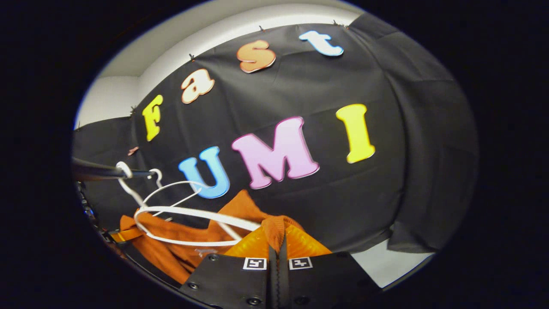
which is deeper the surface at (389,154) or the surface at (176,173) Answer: the surface at (176,173)
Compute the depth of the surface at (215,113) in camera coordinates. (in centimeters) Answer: roughly 60.9 cm
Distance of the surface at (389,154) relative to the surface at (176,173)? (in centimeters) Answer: roughly 122.4 cm
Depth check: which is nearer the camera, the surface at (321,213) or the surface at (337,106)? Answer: the surface at (337,106)
